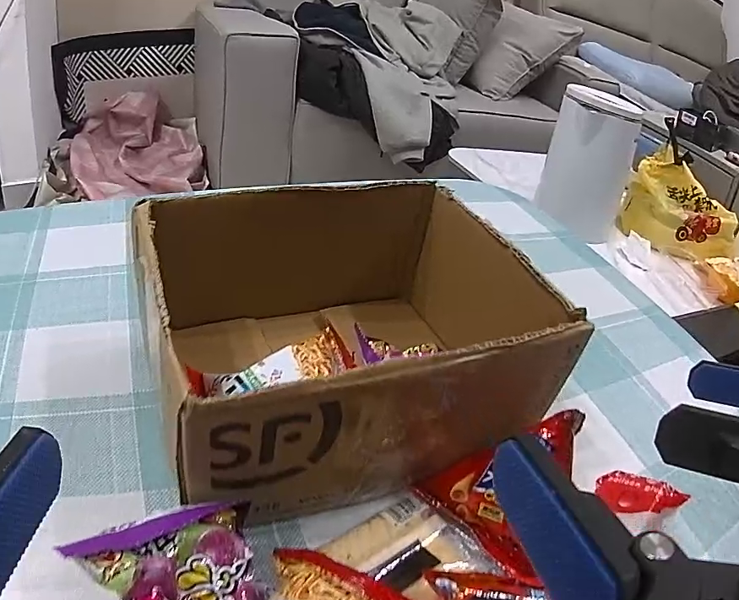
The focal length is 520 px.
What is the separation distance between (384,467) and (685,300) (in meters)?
0.67

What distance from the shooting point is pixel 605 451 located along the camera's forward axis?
31.6 centimetres

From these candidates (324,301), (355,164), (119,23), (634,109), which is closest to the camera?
(324,301)

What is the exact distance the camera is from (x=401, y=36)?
1.45 metres

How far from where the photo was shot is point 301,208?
1.025ft

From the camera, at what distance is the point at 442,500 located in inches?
10.08

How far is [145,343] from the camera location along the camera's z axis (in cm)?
29.9

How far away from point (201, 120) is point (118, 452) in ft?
4.95

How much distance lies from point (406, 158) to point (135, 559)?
1.29 m

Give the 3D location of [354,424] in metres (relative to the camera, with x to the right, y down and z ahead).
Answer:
(-0.005, 0.051, 0.208)

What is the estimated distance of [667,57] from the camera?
2.41 m

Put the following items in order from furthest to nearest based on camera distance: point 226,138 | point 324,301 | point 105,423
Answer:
point 226,138
point 324,301
point 105,423

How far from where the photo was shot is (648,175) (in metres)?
0.86

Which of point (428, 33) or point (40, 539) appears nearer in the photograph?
point (40, 539)

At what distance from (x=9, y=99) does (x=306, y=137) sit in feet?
2.82

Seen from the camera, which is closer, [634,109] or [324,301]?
[324,301]

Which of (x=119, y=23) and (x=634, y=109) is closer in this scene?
(x=634, y=109)

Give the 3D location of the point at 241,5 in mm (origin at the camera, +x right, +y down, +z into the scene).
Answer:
(-411, -1036, 1572)

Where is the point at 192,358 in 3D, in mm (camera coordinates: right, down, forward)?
(-110, 37, 312)

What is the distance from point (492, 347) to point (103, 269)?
32.2 cm

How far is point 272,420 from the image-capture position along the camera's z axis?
0.19 m

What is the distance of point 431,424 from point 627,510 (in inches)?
4.93

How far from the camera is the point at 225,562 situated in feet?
0.59
